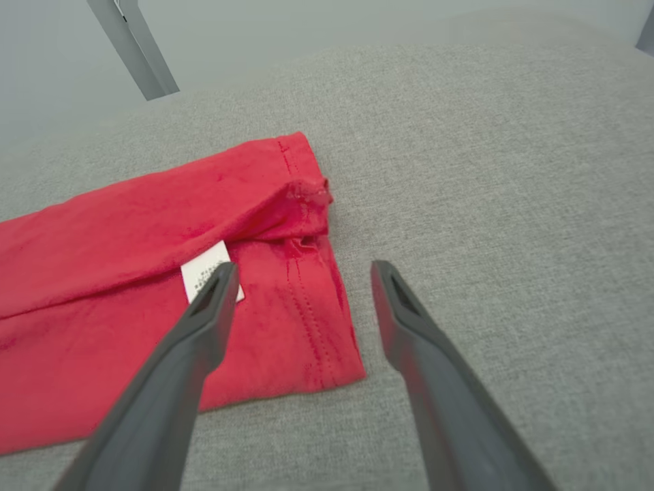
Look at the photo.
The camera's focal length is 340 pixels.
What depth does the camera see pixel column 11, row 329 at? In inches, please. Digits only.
6.1

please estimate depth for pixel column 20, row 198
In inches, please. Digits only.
9.9

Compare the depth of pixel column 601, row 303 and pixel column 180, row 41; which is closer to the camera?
pixel column 601, row 303

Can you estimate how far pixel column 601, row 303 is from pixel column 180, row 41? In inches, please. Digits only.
27.2

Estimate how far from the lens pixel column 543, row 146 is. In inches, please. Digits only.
8.0

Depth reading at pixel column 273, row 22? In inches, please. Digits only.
22.8

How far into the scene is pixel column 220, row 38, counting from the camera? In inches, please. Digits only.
22.9

